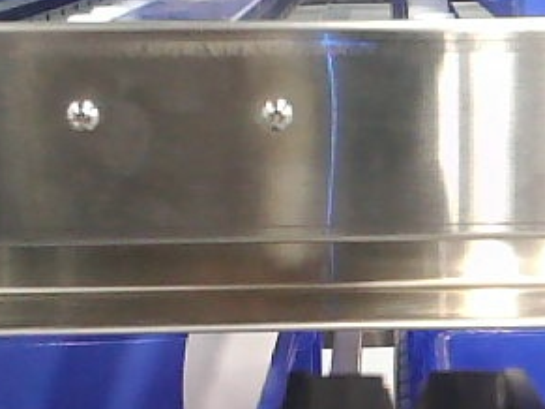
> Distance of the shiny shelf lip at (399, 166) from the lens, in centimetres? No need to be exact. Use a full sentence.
The z-distance from the camera to the shiny shelf lip at (399, 166) is 27 centimetres.
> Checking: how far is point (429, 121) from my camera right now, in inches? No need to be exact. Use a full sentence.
Point (429, 121) sits 11 inches from the camera.
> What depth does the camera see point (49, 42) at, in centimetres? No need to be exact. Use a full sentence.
From the lens, point (49, 42) is about 27 centimetres away.
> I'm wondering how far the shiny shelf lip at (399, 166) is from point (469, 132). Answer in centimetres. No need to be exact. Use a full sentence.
Going straight from point (469, 132) to the shiny shelf lip at (399, 166) covers 2 centimetres.
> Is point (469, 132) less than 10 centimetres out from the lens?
No
